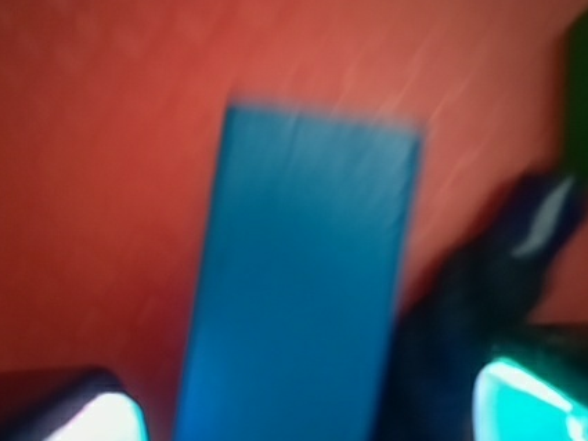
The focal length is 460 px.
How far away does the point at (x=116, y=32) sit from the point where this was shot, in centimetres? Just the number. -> 9.2
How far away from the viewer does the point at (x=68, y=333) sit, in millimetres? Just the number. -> 93
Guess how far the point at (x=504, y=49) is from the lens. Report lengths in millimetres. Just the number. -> 89
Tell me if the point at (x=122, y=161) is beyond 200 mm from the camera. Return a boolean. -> False
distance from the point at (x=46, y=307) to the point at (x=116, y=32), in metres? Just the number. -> 0.058
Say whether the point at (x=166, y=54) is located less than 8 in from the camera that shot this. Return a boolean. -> True
